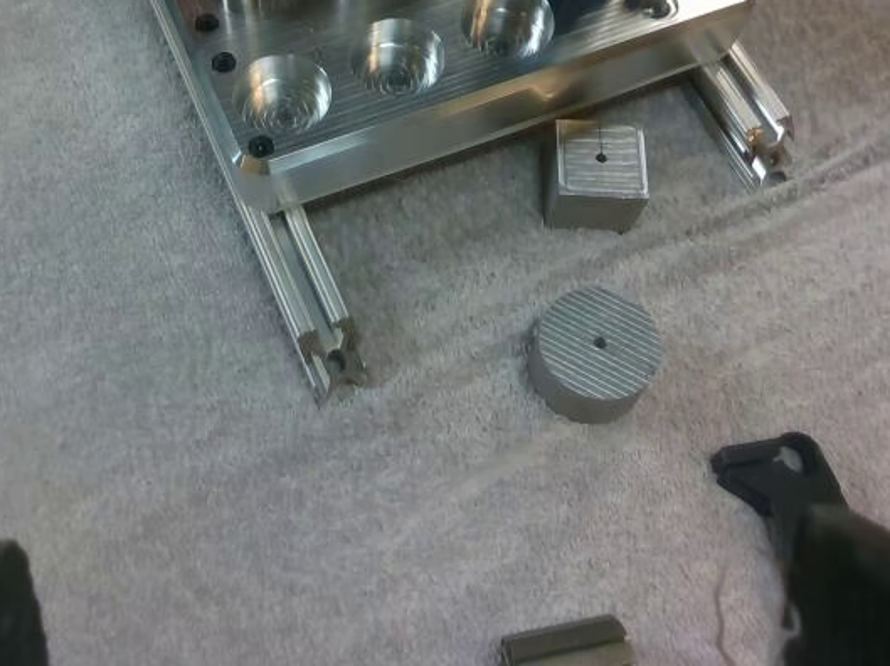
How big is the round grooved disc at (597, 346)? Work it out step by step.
Actual size ≈ 5.3 cm
Opposite edges: (565, 414), (621, 297)
Apparent size = √((621 − 565)² + (414 − 297)²) = 130 px
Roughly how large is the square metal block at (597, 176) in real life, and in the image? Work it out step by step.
Actual size ≈ 4.4 cm
Opposite edges: (594, 228), (600, 127)
Apparent size = √((600 − 594)² + (228 − 127)²) = 101 px
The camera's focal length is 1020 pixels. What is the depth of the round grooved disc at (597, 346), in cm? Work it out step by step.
Distance = focal length × actual size ÷ apparent size = 1020 × 5.3 ÷ 130 = 41.6 cm
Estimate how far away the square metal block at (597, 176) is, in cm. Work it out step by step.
Distance = focal length × actual size ÷ apparent size = 1020 × 4.4 ÷ 101 = 44.4 cm
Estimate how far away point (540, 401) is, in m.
0.426
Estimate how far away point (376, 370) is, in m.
0.431
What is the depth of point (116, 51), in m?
0.502
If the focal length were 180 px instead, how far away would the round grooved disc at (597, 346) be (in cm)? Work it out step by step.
Distance = focal length × actual size ÷ apparent size = 180 × 5.3 ÷ 130 = 7.3 cm
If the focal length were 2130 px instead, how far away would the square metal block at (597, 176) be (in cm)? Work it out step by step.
Distance = focal length × actual size ÷ apparent size = 2130 × 4.4 ÷ 101 = 92.8 cm
